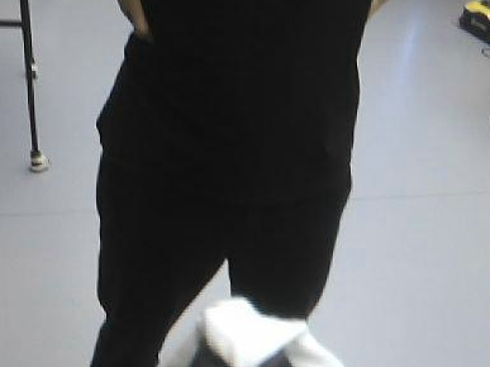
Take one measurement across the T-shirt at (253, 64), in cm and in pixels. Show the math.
Physical size ≈ 33.3 cm
Endpoints: (125, 46), (358, 79)
Apparent size = sqrt((358 - 125)^2 + (79 - 46)^2) = 235 px
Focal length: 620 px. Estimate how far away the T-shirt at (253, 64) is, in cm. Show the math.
Depth = focal length * physical size / apparent size = 620 * 33.3 / 235 = 87.9 cm
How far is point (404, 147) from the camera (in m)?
3.084
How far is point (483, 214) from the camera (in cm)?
261.8
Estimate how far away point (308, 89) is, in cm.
85.3
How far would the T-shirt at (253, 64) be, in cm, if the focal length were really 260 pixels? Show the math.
Depth = focal length * physical size / apparent size = 260 * 33.3 / 235 = 36.8 cm
